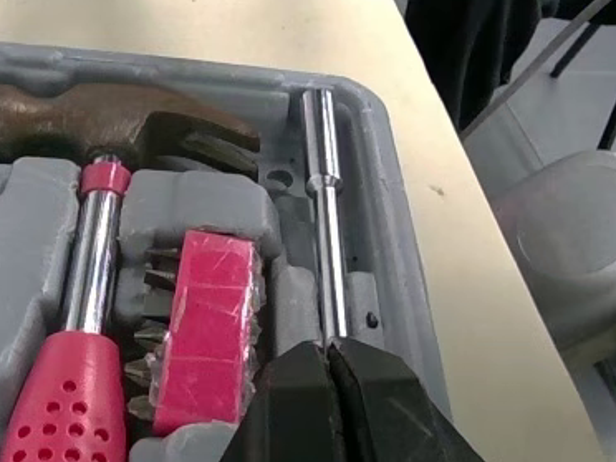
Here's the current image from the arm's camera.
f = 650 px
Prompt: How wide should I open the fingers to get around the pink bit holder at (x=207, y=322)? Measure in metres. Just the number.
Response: 0.018

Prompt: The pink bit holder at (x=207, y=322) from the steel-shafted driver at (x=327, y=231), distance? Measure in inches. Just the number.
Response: 1.5

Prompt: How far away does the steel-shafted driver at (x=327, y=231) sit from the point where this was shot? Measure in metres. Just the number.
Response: 0.153

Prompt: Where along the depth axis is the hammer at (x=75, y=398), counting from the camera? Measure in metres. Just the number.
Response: 0.118

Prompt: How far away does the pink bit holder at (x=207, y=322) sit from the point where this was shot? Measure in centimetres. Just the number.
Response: 13.3

